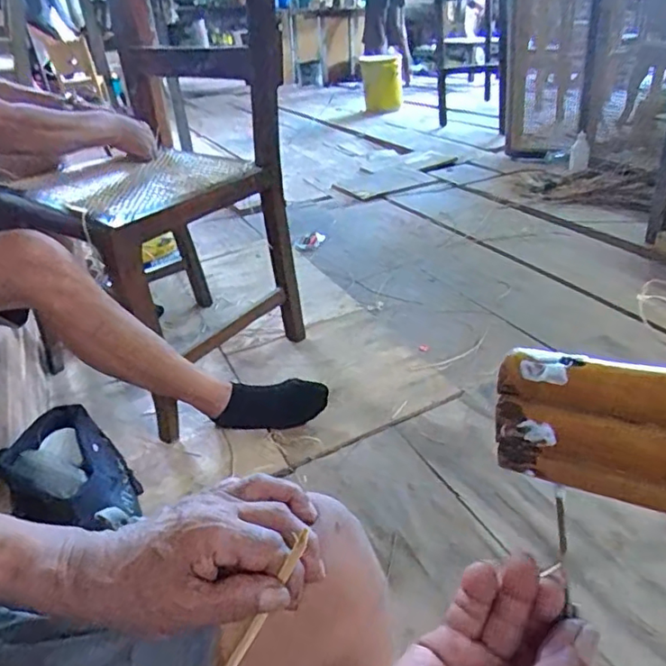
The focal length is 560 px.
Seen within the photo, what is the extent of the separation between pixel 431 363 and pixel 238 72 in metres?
0.764

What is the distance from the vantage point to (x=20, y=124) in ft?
3.500

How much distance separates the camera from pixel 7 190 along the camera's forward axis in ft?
3.929

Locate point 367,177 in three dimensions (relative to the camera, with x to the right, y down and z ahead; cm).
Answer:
(18.6, -79.8, 288.0)

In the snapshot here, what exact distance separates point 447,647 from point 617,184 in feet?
7.182

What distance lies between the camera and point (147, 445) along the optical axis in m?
1.146

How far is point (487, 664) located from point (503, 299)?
1.321 meters

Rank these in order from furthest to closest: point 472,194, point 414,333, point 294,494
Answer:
point 472,194
point 414,333
point 294,494

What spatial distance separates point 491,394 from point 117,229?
76.9cm

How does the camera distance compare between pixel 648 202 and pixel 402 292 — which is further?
pixel 648 202

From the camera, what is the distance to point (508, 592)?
0.881 ft

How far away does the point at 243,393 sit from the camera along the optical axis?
1167 millimetres

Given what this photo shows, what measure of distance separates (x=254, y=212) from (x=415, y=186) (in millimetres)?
728

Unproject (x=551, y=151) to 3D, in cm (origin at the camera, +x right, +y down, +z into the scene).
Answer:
(100.8, -83.3, 251.7)

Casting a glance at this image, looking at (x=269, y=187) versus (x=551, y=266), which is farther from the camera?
(x=551, y=266)

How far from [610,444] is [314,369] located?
3.622 ft

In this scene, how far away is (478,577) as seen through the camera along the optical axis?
274mm

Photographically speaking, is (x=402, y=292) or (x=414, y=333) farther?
(x=402, y=292)

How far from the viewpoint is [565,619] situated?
0.258m

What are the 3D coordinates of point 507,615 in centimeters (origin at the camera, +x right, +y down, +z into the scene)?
(8.6, 13.7, 26.7)

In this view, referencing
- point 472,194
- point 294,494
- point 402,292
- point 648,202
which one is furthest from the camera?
point 472,194

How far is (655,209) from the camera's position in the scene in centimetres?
188.8

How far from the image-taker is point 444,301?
1.553m
